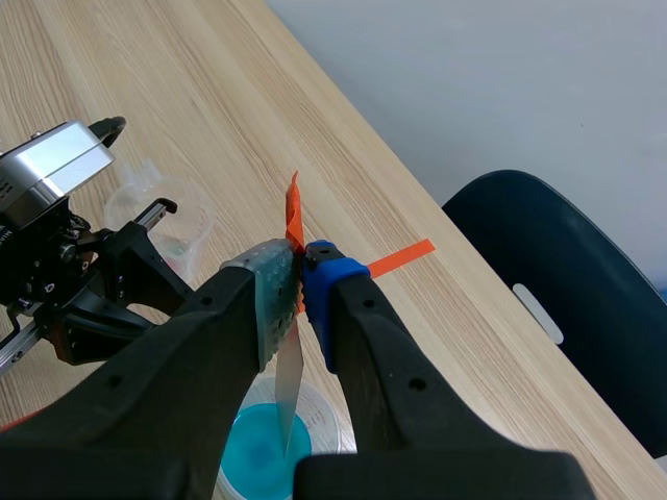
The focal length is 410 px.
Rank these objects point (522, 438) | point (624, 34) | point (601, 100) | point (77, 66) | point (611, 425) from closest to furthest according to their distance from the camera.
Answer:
point (522, 438) → point (611, 425) → point (77, 66) → point (624, 34) → point (601, 100)

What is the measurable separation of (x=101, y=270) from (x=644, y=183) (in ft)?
4.769

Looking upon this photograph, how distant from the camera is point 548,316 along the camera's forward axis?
0.619 m

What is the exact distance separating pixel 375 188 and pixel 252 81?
270 millimetres

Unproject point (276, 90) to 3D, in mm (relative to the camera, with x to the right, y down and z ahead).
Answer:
(-103, -258, 664)

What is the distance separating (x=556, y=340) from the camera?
623mm

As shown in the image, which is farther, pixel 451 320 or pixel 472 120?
pixel 472 120

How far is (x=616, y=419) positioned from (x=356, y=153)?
0.500 m

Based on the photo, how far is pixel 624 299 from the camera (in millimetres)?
551

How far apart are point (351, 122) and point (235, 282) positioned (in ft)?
2.041

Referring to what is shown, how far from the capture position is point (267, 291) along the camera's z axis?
0.108m

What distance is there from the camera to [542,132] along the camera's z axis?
1.070 meters

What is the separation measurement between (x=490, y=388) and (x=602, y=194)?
3.451ft

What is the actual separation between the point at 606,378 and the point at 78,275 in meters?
0.640

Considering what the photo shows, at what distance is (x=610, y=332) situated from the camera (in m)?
0.555

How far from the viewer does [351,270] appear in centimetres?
10.4

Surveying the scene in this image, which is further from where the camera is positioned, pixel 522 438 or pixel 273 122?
pixel 273 122

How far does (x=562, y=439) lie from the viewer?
1.524 ft

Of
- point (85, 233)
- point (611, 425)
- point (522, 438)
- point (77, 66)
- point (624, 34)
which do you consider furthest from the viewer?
point (624, 34)

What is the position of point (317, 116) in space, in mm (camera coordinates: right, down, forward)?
(-36, -213, 658)

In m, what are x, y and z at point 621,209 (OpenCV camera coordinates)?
(0.908, -0.123, 1.299)

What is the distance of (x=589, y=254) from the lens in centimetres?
57.8
